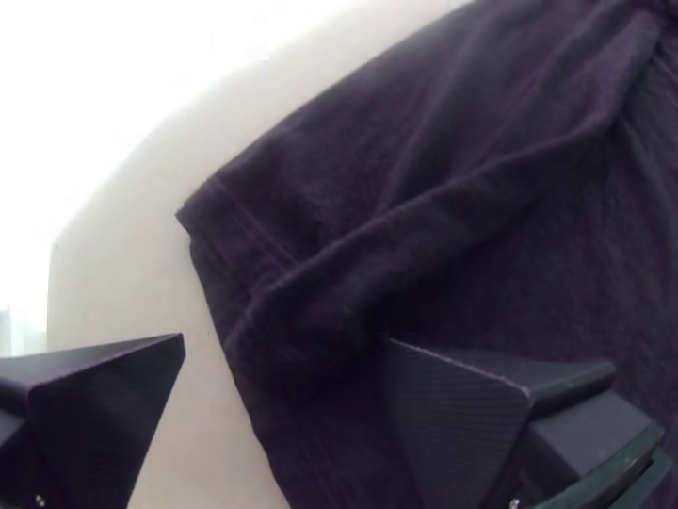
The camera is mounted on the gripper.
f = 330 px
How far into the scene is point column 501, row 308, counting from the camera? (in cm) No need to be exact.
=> 12 cm.
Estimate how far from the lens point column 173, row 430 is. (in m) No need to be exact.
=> 0.14 m.
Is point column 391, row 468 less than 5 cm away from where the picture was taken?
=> No.
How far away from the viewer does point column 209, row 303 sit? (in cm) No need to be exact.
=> 17 cm.
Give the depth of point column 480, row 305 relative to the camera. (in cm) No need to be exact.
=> 12 cm.
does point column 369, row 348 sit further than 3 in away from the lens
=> Yes.
